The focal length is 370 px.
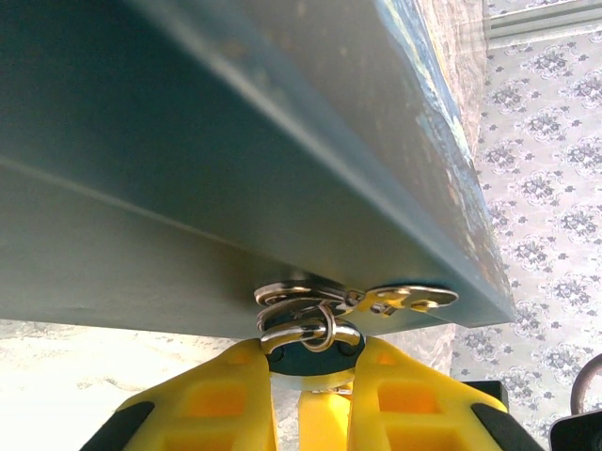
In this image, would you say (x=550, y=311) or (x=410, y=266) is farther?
(x=550, y=311)

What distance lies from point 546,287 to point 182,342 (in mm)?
661

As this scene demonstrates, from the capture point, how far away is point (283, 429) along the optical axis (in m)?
0.228

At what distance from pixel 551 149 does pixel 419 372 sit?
72.4 cm

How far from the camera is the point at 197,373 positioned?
0.240ft

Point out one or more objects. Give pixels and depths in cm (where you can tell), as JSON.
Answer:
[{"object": "padlock", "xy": [309, 358], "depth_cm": 8.8}, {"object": "silvery hasp", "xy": [404, 301]}, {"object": "shackle", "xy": [309, 335], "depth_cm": 8.2}]

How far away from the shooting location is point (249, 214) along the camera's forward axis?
0.049 meters

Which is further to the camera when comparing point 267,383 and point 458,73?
point 458,73

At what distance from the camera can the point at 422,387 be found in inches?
2.72

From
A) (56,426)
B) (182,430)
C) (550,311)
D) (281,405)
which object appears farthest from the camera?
(550,311)

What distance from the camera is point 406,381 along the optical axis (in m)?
0.070

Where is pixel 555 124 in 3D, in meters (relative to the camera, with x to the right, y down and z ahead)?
(0.443, -0.180, 0.647)

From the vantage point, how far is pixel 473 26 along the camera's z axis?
21.46 inches

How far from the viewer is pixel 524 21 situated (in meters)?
0.669

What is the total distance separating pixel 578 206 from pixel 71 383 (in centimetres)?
73.5

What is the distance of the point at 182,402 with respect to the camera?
64 mm

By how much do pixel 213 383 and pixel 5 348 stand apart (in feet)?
0.259

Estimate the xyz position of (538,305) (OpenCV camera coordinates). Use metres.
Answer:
(0.400, 0.137, 0.628)
